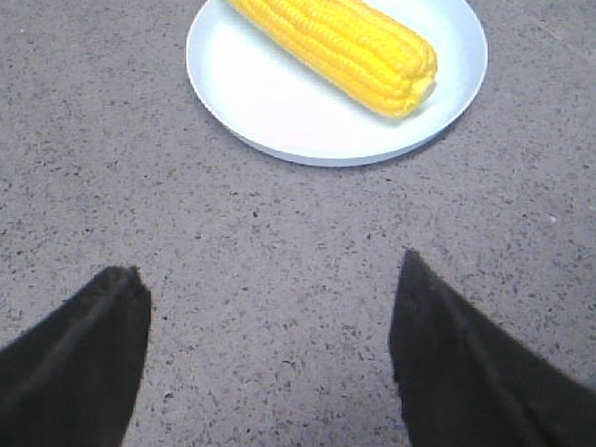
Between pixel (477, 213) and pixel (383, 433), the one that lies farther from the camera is pixel (477, 213).
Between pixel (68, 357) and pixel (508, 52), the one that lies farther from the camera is pixel (508, 52).
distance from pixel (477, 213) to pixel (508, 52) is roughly 129 mm
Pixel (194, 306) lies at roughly 323 mm from the camera.
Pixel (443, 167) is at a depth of 367 mm.
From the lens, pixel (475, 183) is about 360 mm away.
